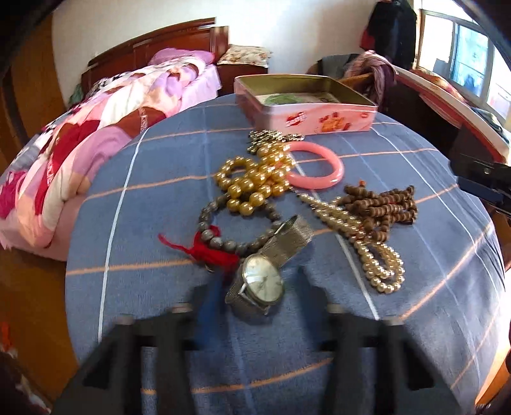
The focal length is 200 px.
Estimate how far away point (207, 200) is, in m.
0.166
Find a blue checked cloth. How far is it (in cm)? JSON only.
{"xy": [155, 188], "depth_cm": 17.1}
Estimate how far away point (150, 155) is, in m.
0.201
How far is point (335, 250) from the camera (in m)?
0.137
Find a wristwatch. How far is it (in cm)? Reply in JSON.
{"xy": [256, 289], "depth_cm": 10.0}
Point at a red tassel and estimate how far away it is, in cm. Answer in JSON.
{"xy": [227, 261], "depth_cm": 12.4}
